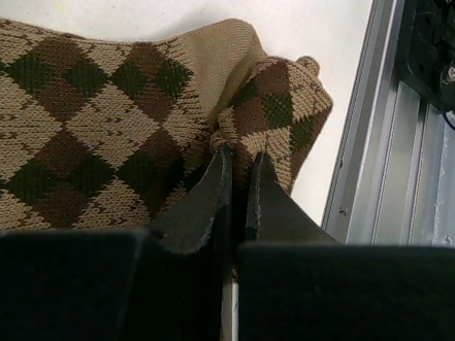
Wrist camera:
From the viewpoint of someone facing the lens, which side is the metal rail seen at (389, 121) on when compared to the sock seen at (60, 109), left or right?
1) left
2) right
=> 1
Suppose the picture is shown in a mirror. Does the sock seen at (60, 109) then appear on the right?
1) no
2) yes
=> 2
